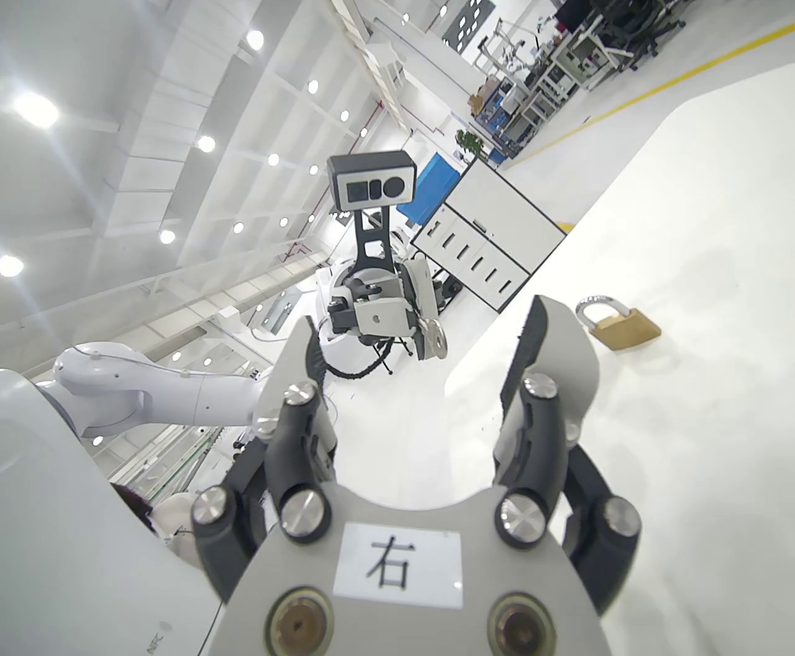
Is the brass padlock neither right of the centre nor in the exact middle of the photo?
no
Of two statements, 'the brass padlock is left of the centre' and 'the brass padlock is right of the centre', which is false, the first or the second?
the first
